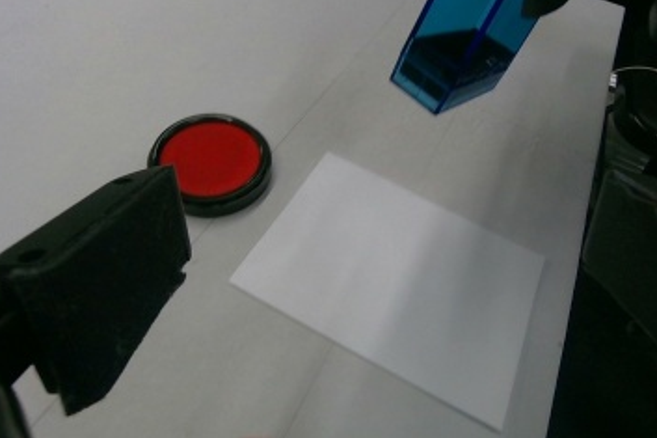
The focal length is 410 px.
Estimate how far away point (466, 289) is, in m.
0.22
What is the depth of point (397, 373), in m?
0.19
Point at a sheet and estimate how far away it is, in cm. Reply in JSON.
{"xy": [397, 282], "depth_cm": 22.0}
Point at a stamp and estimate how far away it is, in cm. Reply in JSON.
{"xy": [464, 45], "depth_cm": 12.1}
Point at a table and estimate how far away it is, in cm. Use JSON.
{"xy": [77, 79], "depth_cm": 26.9}
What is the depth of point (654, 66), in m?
0.81
